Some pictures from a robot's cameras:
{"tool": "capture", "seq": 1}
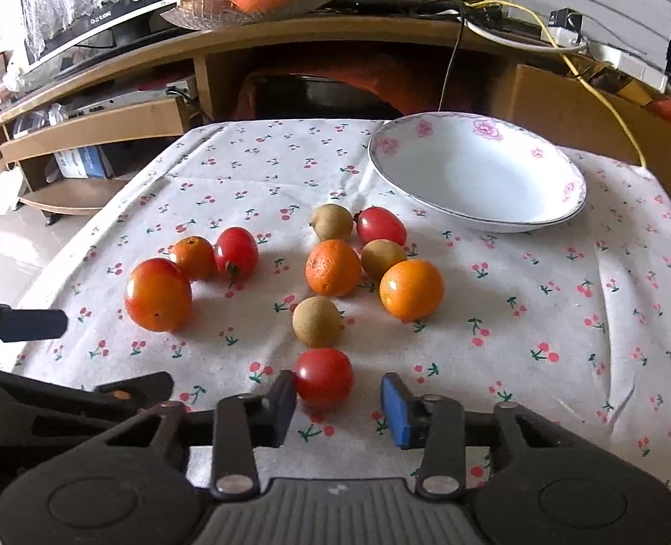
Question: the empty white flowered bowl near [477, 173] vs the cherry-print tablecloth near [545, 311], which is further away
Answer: It's the empty white flowered bowl.

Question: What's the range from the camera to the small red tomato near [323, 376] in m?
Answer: 0.153 m or so.

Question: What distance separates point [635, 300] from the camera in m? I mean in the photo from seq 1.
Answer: It's 0.181 m away.

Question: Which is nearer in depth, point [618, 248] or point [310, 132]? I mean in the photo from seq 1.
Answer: Point [618, 248].

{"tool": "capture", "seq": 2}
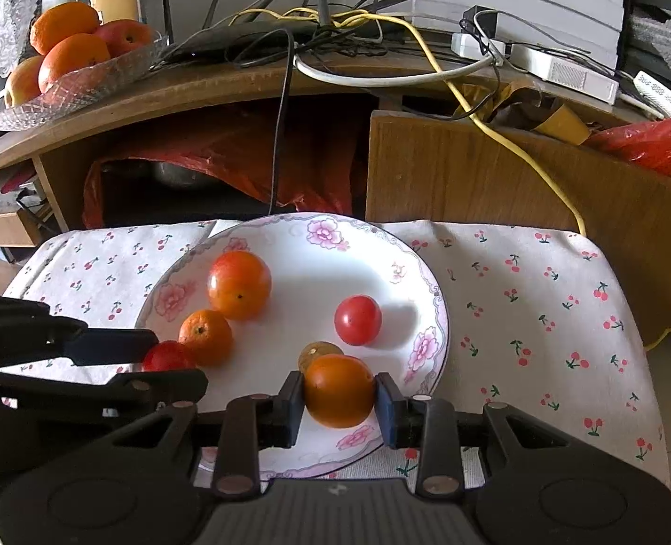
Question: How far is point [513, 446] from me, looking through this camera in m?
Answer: About 0.061 m.

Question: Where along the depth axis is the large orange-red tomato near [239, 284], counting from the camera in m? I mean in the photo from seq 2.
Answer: It's about 0.202 m away.

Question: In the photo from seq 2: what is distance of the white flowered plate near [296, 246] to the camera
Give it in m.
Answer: The depth is 0.257 m.

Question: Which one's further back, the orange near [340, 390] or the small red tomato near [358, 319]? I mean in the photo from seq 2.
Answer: The small red tomato lies farther out.

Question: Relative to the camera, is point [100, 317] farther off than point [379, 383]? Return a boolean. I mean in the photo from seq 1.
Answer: True

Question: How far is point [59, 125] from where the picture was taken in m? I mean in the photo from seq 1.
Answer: Roughly 0.484 m.

